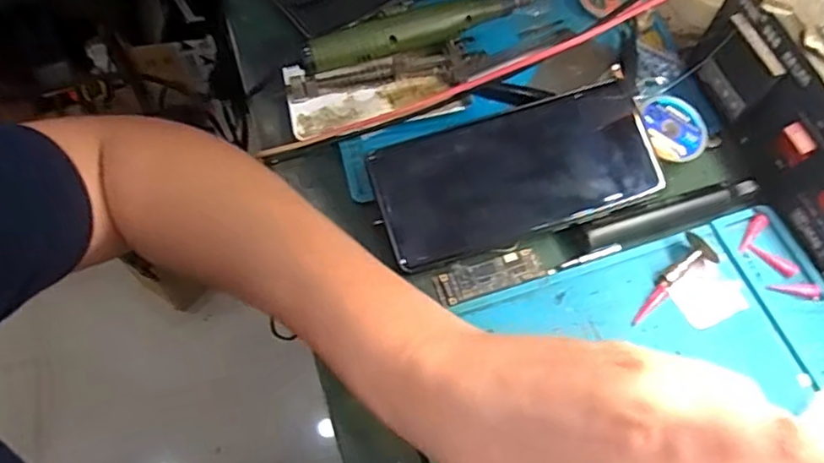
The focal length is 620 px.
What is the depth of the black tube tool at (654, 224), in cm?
37.0
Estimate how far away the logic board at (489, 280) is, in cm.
35.8
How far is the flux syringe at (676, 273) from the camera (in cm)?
35.4
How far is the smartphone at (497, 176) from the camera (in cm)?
36.7
